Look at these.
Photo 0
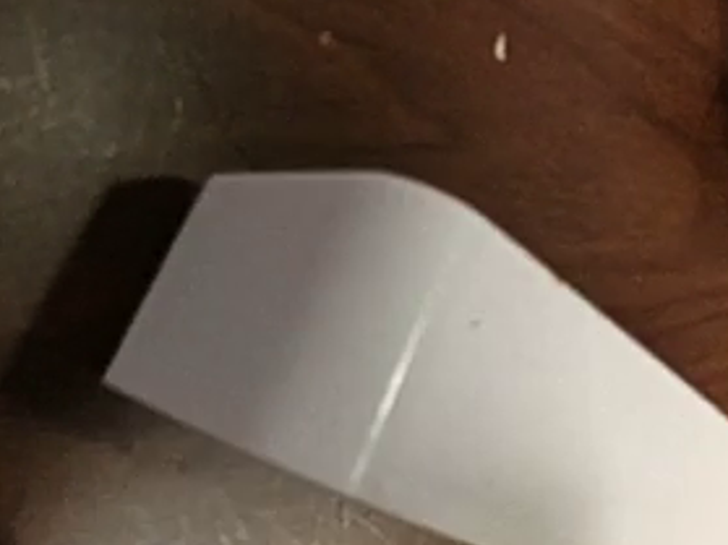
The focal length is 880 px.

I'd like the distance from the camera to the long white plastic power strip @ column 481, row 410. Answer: 8.7 cm
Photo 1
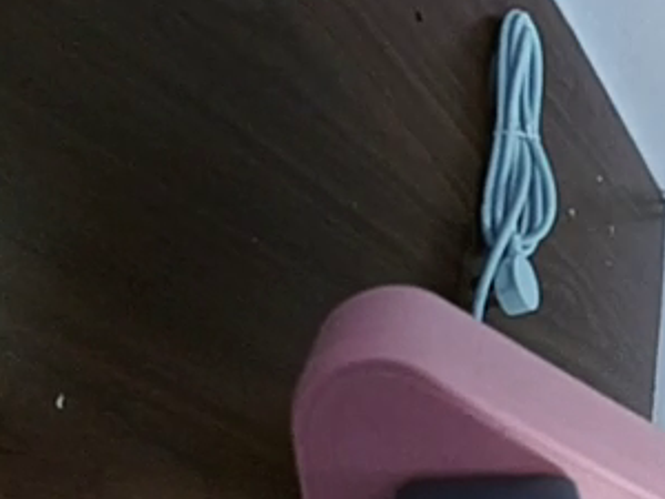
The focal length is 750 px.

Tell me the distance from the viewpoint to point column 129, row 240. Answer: 26.1 cm
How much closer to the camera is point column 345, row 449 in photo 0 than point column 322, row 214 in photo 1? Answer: 26.7 cm
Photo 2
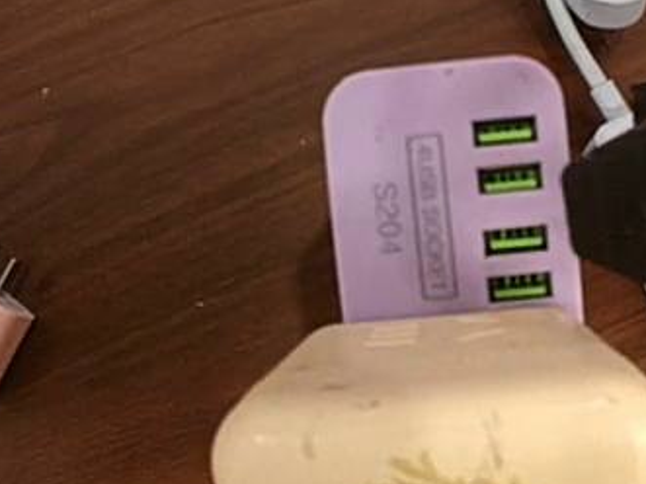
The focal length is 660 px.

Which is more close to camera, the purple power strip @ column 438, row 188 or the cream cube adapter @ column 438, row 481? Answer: the cream cube adapter
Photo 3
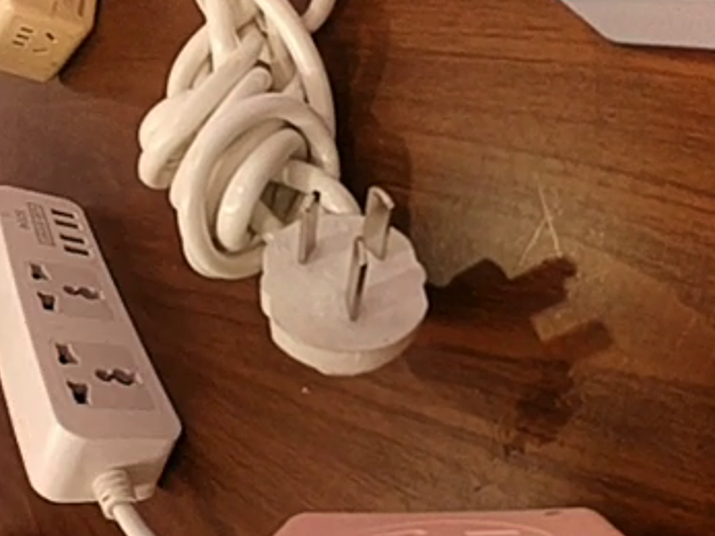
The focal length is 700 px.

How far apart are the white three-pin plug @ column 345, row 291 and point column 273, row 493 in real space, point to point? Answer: 8.8 cm
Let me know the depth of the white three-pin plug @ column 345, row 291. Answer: 13.6 cm
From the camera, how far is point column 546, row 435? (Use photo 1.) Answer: 10.3 cm
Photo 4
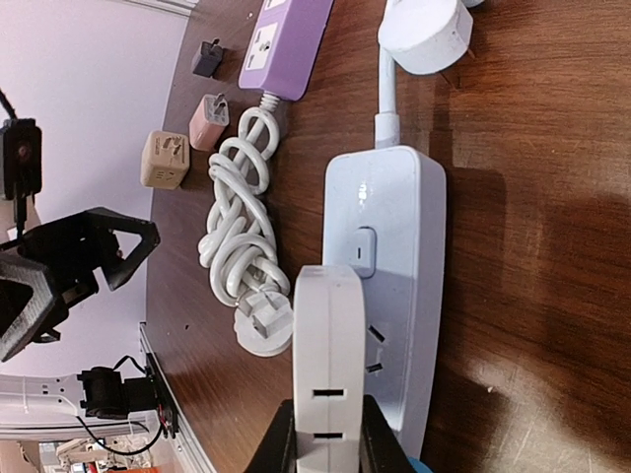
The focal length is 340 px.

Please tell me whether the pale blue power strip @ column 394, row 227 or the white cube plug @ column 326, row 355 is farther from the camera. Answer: the pale blue power strip
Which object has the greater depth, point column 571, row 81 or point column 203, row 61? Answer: point column 203, row 61
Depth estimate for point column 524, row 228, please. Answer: 10.4 cm
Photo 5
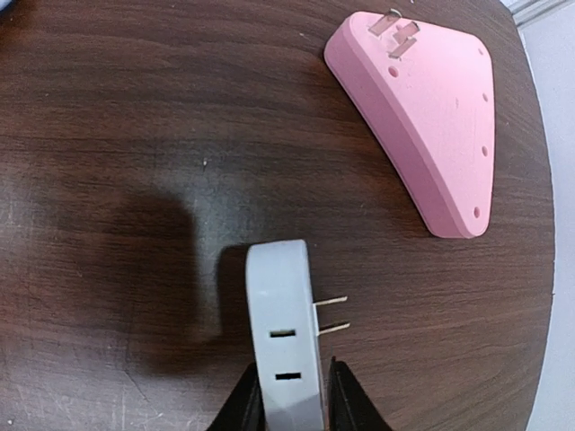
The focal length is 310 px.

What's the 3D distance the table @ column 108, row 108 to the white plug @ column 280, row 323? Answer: 11.3 cm
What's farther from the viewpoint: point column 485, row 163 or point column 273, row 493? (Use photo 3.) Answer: point column 273, row 493
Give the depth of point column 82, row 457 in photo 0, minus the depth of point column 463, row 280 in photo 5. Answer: -6.7 cm
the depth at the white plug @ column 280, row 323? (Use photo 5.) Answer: 7.8 cm
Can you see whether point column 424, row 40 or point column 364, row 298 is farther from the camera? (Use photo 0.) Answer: point column 424, row 40
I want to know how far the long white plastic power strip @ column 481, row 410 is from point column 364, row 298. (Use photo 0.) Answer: 1.7 cm
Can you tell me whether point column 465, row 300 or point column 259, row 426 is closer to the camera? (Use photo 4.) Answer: point column 465, row 300
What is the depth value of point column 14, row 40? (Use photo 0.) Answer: 10.1 cm
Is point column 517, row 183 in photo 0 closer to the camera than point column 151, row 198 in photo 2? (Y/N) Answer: Y
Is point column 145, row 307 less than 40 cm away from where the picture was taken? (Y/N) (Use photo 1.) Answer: Y
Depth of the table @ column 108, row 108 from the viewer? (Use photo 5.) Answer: 11.1 cm
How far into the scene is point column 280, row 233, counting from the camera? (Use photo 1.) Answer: 32.3 cm
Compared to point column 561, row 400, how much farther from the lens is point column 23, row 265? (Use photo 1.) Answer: 11.3 cm
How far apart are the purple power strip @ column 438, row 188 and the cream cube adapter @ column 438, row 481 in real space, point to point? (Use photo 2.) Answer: 6.8 cm
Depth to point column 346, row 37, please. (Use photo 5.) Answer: 13.1 cm
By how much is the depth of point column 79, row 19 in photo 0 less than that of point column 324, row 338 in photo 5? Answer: 3.4 cm
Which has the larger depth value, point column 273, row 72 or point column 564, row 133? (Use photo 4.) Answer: point column 273, row 72
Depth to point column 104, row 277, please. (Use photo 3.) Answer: 28.2 cm
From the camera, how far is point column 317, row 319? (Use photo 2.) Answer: 23.9 cm
